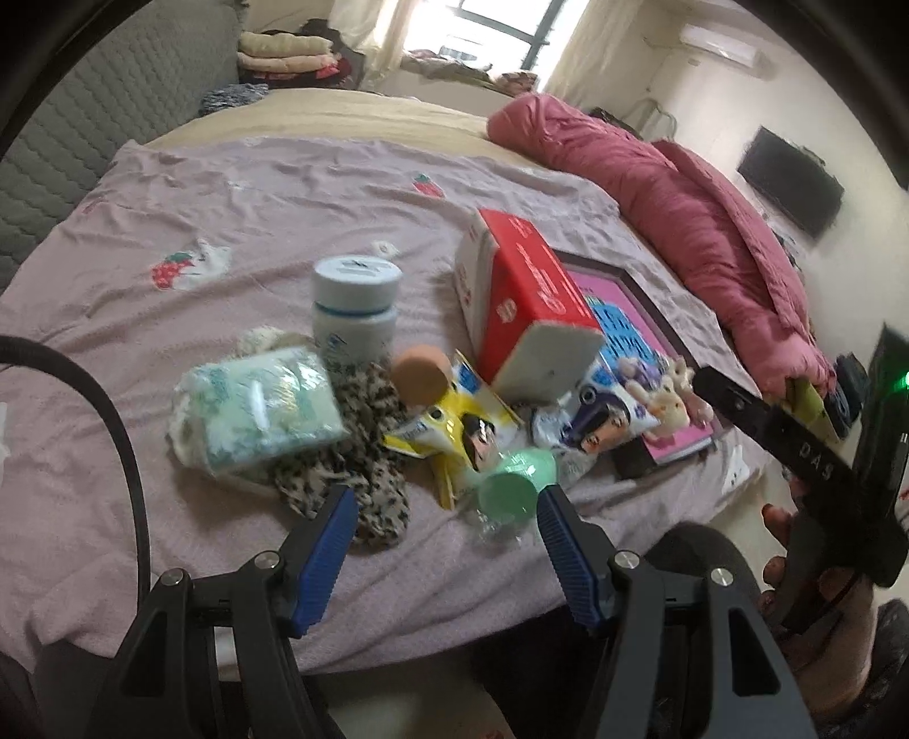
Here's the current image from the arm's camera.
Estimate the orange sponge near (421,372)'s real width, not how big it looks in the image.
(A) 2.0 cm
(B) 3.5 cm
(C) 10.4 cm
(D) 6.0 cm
B
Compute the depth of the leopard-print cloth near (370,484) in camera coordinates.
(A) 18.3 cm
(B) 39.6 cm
A
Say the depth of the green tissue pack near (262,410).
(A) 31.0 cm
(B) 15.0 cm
B
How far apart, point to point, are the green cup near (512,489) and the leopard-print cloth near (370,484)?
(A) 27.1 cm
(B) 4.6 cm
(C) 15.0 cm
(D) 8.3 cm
D
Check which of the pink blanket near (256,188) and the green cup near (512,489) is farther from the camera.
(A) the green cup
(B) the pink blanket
B
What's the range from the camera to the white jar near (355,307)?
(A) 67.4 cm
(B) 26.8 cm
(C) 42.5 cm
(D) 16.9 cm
D
